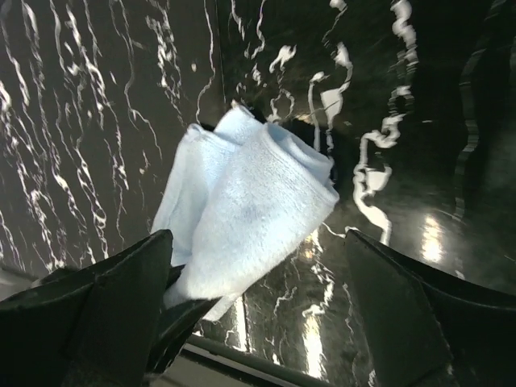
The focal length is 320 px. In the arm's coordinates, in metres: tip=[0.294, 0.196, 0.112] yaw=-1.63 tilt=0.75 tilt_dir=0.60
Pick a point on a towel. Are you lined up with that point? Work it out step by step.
Towel: at (272, 195)
Going straight down, the gripper lands at: (305, 202)
Gap right in the image ~ -0.022 m
Gap up in the image ~ 0.003 m
Image right, in the arm's axes = (cos(yaw), sin(yaw)) = (cos(-1.63), sin(-1.63)) = (-0.059, -0.998)
Image up, in the arm's axes = (-sin(yaw), cos(yaw)) = (0.998, -0.059)
Move = gap right * image right + gap up * image up = -0.022 * (-0.059, -0.998) + 0.003 * (0.998, -0.059) = (0.004, 0.022) m
Target = tip + move = (0.294, 0.196) + (0.004, 0.022) = (0.298, 0.218) m
Distance to move = sqrt(0.004**2 + 0.022**2) = 0.022 m
Lined up (within 0.02 m)? 0.022 >= 0.02, so no
